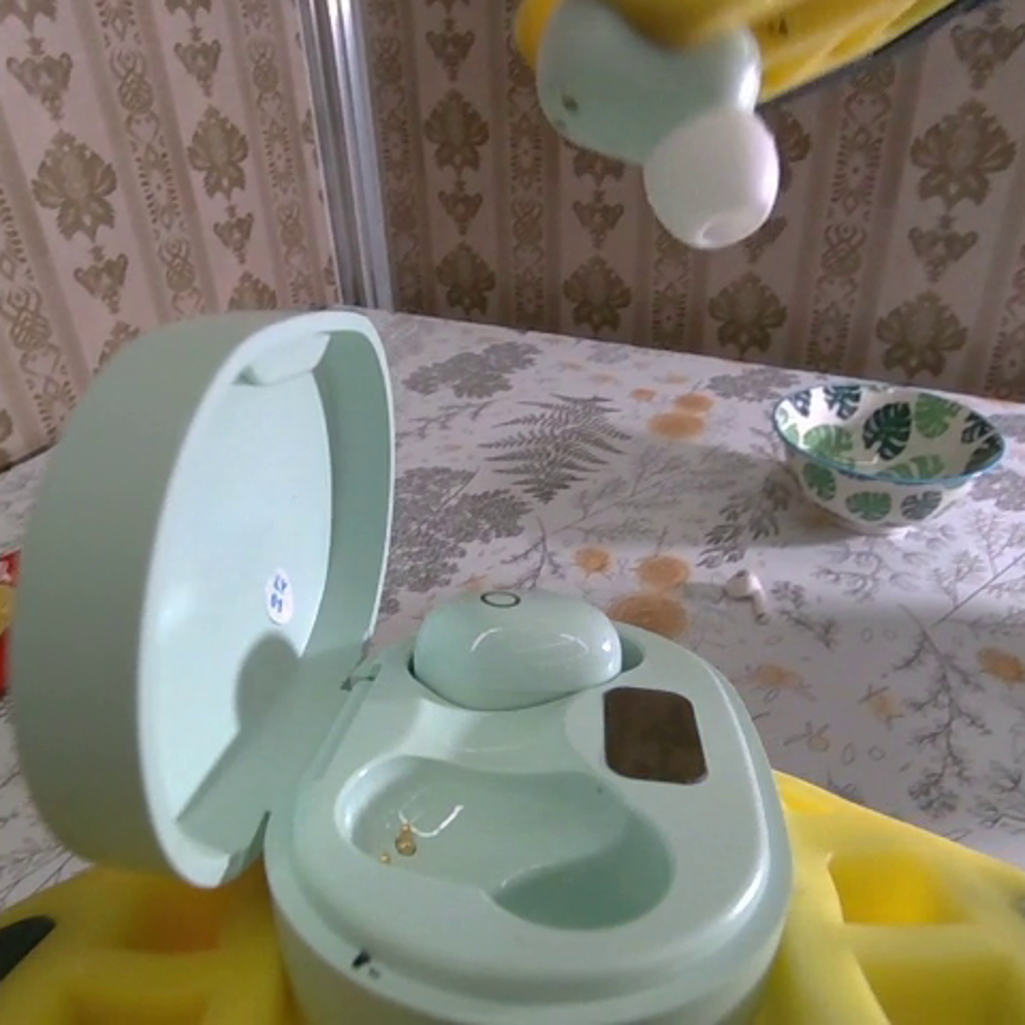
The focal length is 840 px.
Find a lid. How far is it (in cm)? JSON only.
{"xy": [203, 549], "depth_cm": 6.7}
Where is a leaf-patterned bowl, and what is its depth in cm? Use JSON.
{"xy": [878, 453], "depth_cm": 50.9}
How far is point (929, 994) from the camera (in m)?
0.054
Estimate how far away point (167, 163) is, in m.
0.650
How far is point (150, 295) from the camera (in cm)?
66.3
